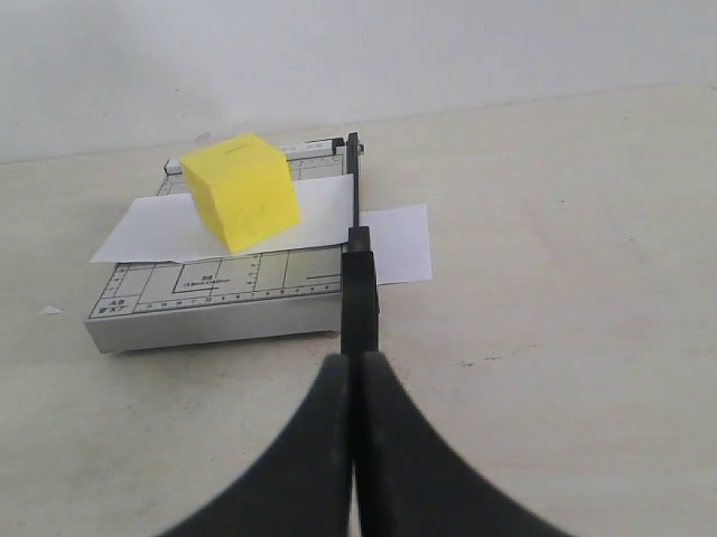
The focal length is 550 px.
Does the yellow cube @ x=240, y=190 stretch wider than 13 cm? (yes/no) no
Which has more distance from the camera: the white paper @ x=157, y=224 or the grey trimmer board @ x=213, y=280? the white paper
